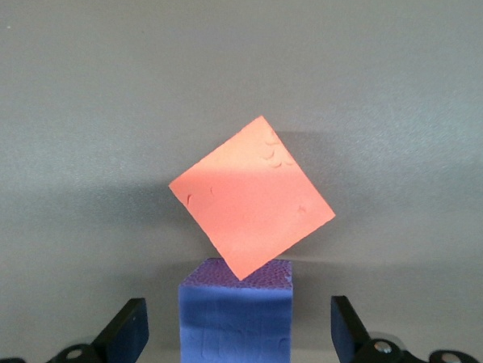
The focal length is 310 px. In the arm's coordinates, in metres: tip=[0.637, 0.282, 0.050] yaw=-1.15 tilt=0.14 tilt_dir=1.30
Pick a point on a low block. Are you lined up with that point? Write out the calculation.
Low block: at (236, 322)
Going straight down, the gripper lands at: (239, 301)
Error right in the picture ≈ -0.003 m
Error up in the picture ≈ -0.011 m
Picture right, in the arm's axes = (cos(yaw), sin(yaw)) = (cos(-1.15), sin(-1.15)) = (0.408, -0.913)
Picture up, in the arm's axes = (-sin(yaw), cos(yaw)) = (0.913, 0.408)
Move = error right × picture right + error up × picture up = -0.003 × (0.408, -0.913) + (-0.011) × (0.913, 0.408) = (-0.011, -0.002) m
Target = tip + move = (0.637, 0.282) + (-0.011, -0.002) = (0.626, 0.280) m
Length of the move = √((-0.011)² + (-0.002)²) = 0.011 m
Lined up (within 0.02 m)? 0.011 < 0.02, so yes
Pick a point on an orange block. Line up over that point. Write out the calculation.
Orange block: at (248, 194)
Going straight down, the gripper lands at: (239, 301)
Error right in the picture ≈ 0.006 m
Error up in the picture ≈ 0.057 m
Picture right, in the arm's axes = (cos(yaw), sin(yaw)) = (cos(-1.15), sin(-1.15)) = (0.408, -0.913)
Picture up, in the arm's axes = (-sin(yaw), cos(yaw)) = (0.913, 0.408)
Move = error right × picture right + error up × picture up = 0.006 × (0.408, -0.913) + 0.057 × (0.913, 0.408) = (0.054, 0.018) m
Target = tip + move = (0.637, 0.282) + (0.054, 0.018) = (0.691, 0.300) m
Length of the move = √(0.054² + 0.018²) = 0.057 m
Lined up before the move (within 0.02 m)? 0.057 ≥ 0.02, so no
